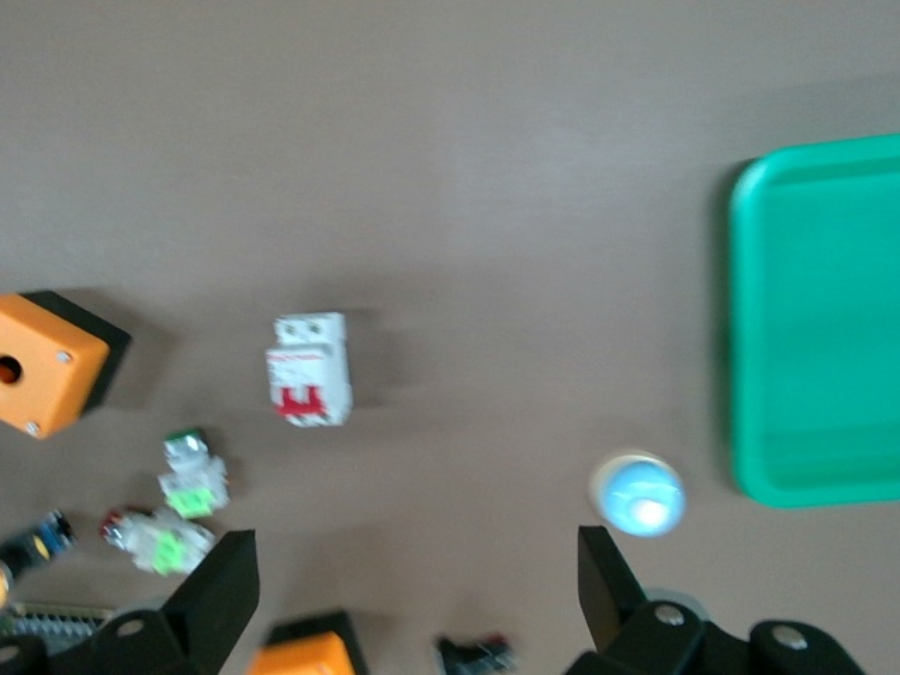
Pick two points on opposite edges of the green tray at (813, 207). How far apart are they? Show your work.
True size ~ 26.3 cm
Edge pixels: (815, 145), (815, 504)
Size in pixels = 504 - 145 = 359 px
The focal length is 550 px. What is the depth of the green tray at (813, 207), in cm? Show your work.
Distance = focal length * true size / size in pixels = 550 * 26.3 / 359 = 40.3 cm
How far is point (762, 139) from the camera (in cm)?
38.7
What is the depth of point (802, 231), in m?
0.40
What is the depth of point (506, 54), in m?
0.38
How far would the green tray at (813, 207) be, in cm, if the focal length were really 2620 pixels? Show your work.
Distance = focal length * true size / size in pixels = 2620 * 26.3 / 359 = 191.9 cm
